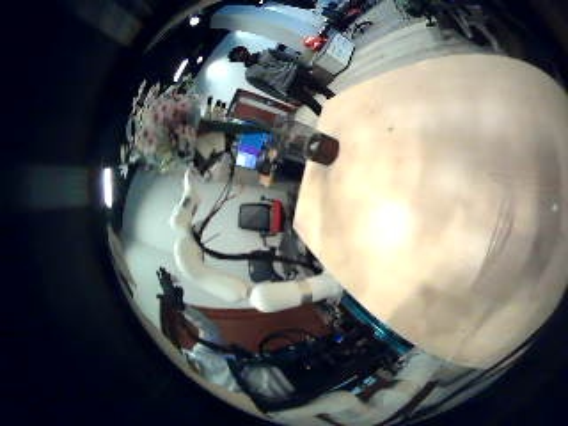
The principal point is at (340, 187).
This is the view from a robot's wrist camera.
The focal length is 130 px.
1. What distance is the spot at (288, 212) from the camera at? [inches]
About 92.7 in from the camera.
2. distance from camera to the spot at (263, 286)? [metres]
About 0.316 m.
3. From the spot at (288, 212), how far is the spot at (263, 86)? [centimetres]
The distance is about 201.7 cm.
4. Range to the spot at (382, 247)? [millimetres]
It's roughly 300 mm from the lens.
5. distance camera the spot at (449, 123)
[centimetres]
21.3 cm, roughly.
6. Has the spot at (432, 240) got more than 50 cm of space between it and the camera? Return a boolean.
False
